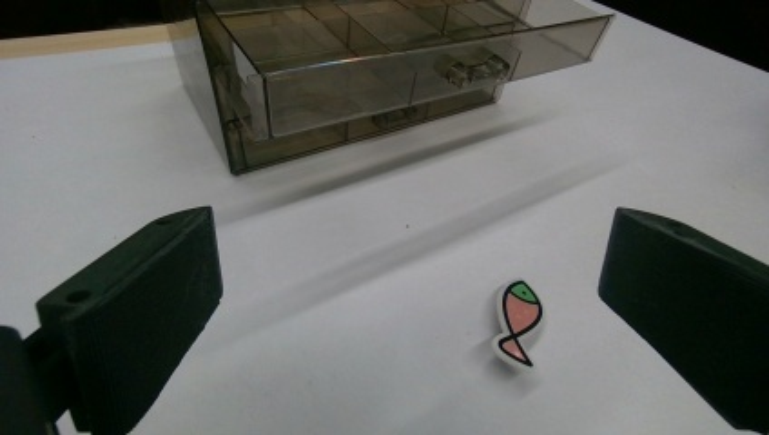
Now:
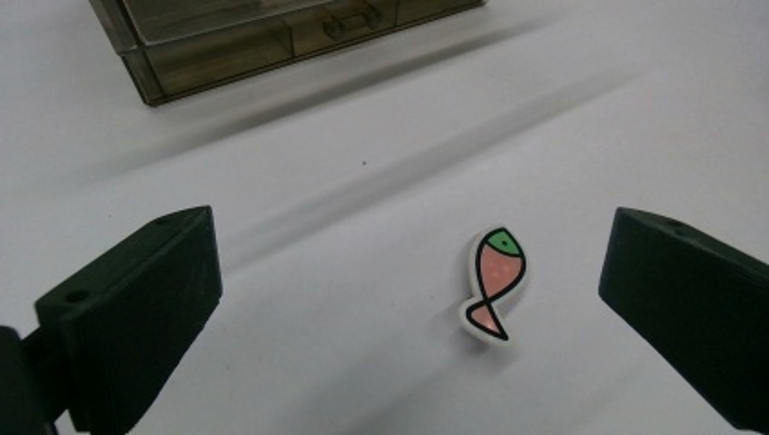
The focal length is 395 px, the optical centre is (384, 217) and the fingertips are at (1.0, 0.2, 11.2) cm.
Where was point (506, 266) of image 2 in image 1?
[526, 310]
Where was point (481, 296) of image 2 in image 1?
[509, 332]
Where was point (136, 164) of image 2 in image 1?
[224, 220]
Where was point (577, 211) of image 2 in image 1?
[581, 269]
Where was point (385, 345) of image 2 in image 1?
[433, 369]
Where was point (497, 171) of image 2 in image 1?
[514, 236]
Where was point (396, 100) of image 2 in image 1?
[429, 177]
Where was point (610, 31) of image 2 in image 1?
[599, 127]
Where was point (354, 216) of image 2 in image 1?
[401, 268]
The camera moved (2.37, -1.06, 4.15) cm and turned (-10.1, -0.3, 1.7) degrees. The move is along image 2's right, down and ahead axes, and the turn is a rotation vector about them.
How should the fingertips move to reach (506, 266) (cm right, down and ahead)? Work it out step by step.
In image 1: (526, 310)
Lens distortion: small
Without the rotation = (526, 310) rotated by (10.1, 0.3, -1.7) degrees = (526, 235)
Shift in y = 235 − 266 = -31 px
Pixels from centre = 235 − 217 = 18 px
Depth = (focal length × move down − pixels from centre × move ahead) ÷ shift = (395 × (-1.06) − 18 × 4.15) ÷ (-31) = (-418.7 − 74.7) ÷ (-31) = -493.4 ÷ (-31) = 15.9 cm
Right of the camera = (x − centre x) × depth ÷ focal length = (506 − 384) × 15.9 ÷ 395 = 4.9 cm
Down from the camera = (y − centre y) × depth ÷ focal length = (266 − 217) × 15.9 ÷ 395 = 2.0 cm
Offset = (right, down, depth) − fingertips = (4.9, 2.0, 15.9) − (1.0, 0.2, 11.2) = (3.9, 1.8, 4.7) cm
Between the fingers? no
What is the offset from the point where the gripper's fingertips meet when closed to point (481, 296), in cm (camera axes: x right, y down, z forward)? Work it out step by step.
In image 1: (509, 332)
Lens distortion: small
Without the rotation = (509, 332) rotated by (10.1, 0.3, -1.7) degrees = (509, 256)
Shift in y = 256 − 296 = -40 px
Pixels from centre = 256 − 217 = 39 px
Depth = (focal length × move down − pixels from centre × move ahead) ÷ shift = (395 × (-1.06) − 39 × 4.15) ÷ (-40) = (-418.7 − 161.85) ÷ (-40) = -580.55 ÷ (-40) = 14.5 cm
Right of the camera = (x − centre x) × depth ÷ focal length = (481 − 384) × 14.5 ÷ 395 = 3.6 cm
Down from the camera = (y − centre y) × depth ÷ focal length = (296 − 217) × 14.5 ÷ 395 = 2.9 cm
Offset = (right, down, depth) − fingertips = (3.6, 2.9, 14.5) − (1.0, 0.2, 11.2) = (2.6, 2.7, 3.3) cm
Between the fingers? no
